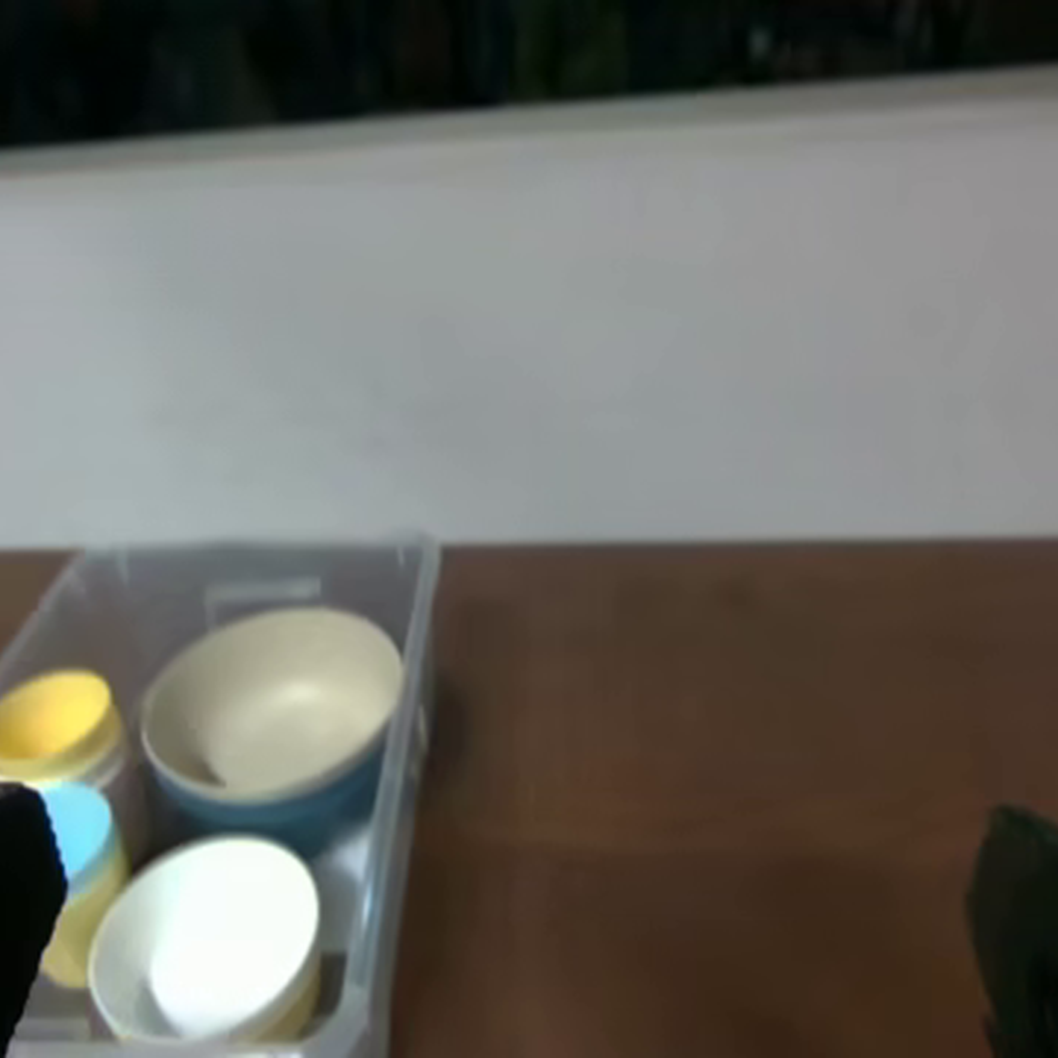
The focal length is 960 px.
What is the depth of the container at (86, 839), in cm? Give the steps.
Actual size ≈ 10.9 cm
Opposite edges: (85, 786), (85, 985)
Apparent size = 985 − 786 = 199 px
Depth = focal length × actual size ÷ apparent size = 960 × 10.9 ÷ 199 = 52.6 cm
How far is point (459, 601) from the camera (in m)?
0.852
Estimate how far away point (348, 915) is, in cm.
58.2
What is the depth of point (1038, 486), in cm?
80.8
